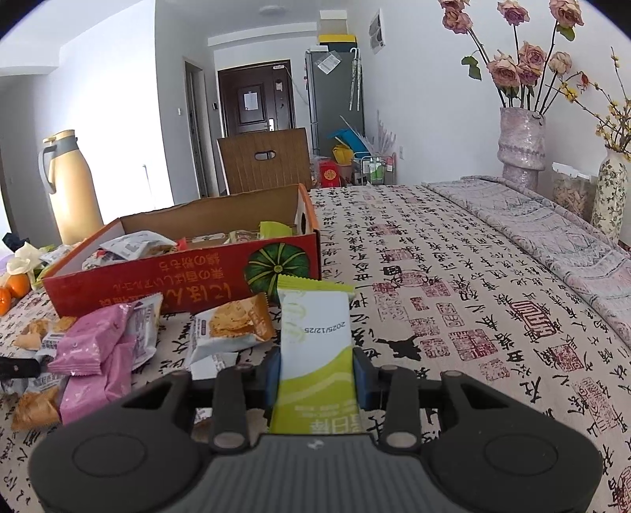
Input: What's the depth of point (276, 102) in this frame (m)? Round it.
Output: About 4.02 metres from the camera.
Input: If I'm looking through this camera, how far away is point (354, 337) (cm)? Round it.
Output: Maybe 23 centimetres.
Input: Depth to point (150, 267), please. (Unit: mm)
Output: Approximately 238 millimetres.
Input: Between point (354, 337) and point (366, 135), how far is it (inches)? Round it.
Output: It comes to 116 inches.
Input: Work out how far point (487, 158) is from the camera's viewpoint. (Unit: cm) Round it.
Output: It's roughly 87 centimetres from the lens.
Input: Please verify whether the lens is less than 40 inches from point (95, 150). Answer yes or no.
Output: No
